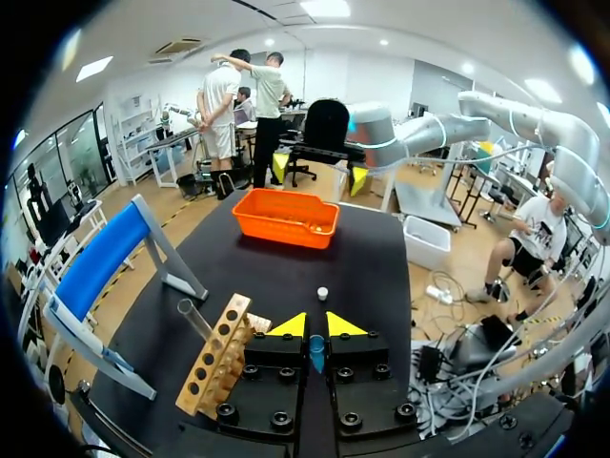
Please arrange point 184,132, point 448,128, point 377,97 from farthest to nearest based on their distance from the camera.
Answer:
point 377,97 → point 184,132 → point 448,128

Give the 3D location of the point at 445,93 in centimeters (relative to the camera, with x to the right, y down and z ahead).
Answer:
(323.6, -359.5, 324.8)

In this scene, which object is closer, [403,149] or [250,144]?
[403,149]

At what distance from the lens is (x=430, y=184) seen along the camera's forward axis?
288.9 centimetres

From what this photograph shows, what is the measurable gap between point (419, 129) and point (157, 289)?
0.823 m

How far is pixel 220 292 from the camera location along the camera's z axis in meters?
0.441

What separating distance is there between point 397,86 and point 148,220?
5.365 meters

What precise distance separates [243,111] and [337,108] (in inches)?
107.17

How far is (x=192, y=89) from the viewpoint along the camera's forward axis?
11.579 feet

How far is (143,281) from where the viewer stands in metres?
1.260

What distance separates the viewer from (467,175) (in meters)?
3.327

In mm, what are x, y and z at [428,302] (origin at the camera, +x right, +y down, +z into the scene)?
(836, 471, 1275)

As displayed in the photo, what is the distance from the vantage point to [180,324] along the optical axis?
36.0 cm

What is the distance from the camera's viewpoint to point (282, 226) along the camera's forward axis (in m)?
0.528

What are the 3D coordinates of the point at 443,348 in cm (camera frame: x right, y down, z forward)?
(76.5, 65.3, 89.6)

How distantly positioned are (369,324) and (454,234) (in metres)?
2.156

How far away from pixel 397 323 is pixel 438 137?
48.8 centimetres

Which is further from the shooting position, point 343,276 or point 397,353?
point 343,276

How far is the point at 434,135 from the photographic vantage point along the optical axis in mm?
420

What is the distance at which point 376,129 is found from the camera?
393 millimetres

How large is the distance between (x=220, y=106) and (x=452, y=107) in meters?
5.214

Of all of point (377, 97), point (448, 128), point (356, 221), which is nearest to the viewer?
point (448, 128)

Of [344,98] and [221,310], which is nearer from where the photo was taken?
[221,310]
